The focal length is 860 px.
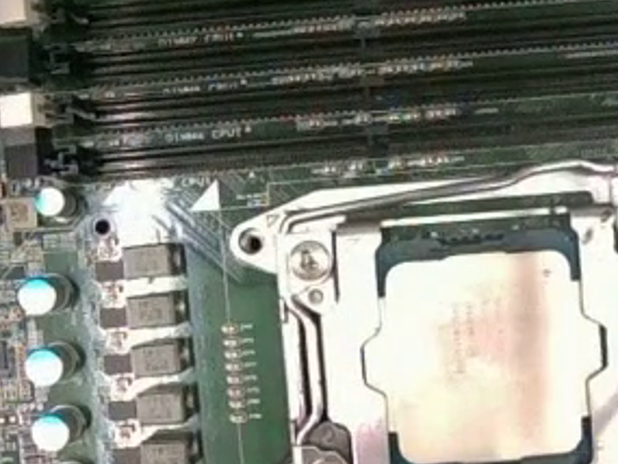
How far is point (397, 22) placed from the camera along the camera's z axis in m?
0.187

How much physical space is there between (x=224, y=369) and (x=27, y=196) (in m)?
0.058

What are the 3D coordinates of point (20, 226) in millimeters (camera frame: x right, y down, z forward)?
(-62, -1, 191)

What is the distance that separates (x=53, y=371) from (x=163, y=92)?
0.064 m

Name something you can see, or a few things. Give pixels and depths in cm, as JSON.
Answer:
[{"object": "cpu", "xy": [484, 361], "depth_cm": 17.8}, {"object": "metal-framed socket", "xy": [302, 365], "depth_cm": 18.4}]

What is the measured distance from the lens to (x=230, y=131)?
0.624ft

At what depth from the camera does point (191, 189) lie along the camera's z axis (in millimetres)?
191

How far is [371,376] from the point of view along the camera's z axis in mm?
181

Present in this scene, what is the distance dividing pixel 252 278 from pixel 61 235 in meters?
0.043

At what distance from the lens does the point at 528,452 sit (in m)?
0.177

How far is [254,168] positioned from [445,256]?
46mm

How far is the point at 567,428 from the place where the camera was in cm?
17.7

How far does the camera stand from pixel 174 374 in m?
0.185

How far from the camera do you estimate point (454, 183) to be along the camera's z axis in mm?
185

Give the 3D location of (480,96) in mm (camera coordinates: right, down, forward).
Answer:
(37, -29, 185)
